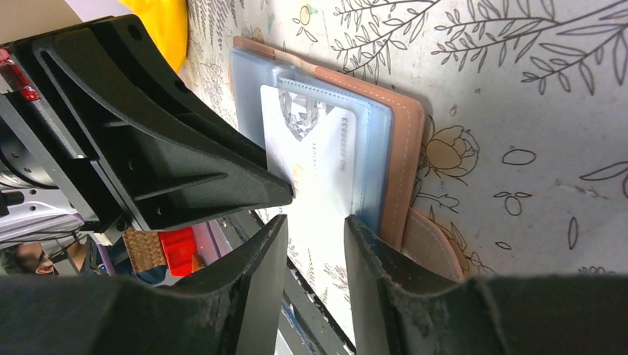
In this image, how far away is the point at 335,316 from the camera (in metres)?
0.213

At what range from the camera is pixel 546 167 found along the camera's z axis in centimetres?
7.7

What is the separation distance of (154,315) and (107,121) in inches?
5.52

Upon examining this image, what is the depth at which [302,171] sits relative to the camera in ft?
0.524

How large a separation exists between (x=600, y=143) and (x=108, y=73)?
0.561 ft

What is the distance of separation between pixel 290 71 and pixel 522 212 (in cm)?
11.3

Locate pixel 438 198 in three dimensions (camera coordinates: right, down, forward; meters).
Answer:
(0.041, 0.006, 0.109)

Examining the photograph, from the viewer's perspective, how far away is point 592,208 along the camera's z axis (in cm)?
7.2

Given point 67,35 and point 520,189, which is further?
point 67,35

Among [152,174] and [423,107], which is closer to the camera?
[423,107]

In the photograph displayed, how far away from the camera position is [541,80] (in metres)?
0.073

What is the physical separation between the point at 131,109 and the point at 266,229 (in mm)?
83

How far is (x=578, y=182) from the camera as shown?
0.072 m

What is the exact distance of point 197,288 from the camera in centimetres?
6.7

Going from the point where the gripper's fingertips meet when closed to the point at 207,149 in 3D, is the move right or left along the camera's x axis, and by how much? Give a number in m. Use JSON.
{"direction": "left", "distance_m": 0.052}

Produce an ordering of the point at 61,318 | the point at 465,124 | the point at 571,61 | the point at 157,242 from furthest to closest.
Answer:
the point at 157,242 > the point at 465,124 > the point at 571,61 > the point at 61,318

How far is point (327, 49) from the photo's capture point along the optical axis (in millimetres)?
136

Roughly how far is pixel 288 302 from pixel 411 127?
24.0cm

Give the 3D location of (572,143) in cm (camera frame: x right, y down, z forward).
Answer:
(5.7, -0.8, 7.1)

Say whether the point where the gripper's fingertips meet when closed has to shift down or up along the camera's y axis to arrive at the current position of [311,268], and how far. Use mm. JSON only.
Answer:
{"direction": "down", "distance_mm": 43}

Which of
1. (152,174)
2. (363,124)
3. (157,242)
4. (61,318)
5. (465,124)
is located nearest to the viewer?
(61,318)

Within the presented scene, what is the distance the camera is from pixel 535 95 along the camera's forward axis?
2.94 inches

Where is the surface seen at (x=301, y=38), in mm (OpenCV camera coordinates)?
(-8, -68, 151)

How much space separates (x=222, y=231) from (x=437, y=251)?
383 millimetres

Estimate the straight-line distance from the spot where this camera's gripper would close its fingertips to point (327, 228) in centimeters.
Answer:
2.3

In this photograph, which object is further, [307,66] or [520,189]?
[307,66]

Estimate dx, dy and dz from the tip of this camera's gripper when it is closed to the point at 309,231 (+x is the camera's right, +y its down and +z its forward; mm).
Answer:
(-4, 13, 48)
